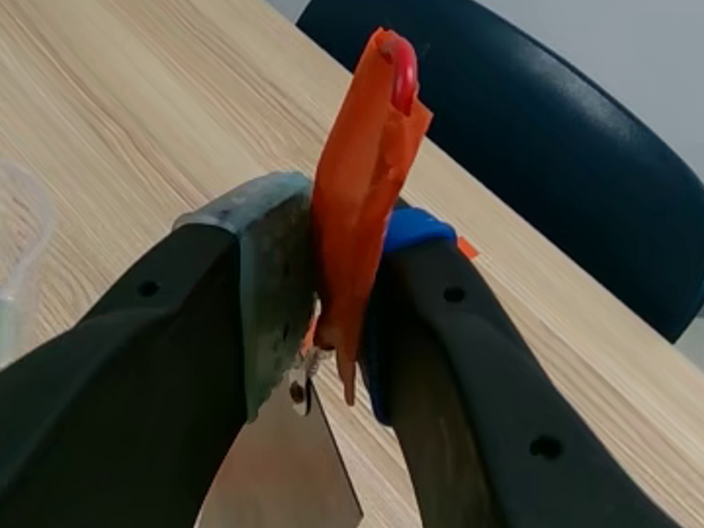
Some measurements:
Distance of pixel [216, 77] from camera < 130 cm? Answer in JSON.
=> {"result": true}
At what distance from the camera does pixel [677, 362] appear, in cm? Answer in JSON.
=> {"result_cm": 53.8}
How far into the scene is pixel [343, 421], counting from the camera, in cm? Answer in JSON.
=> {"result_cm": 43.9}
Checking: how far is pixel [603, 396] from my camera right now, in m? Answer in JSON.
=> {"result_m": 0.501}
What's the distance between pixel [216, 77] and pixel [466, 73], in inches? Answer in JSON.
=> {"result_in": 8.4}
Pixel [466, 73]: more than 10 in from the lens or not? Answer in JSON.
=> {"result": true}
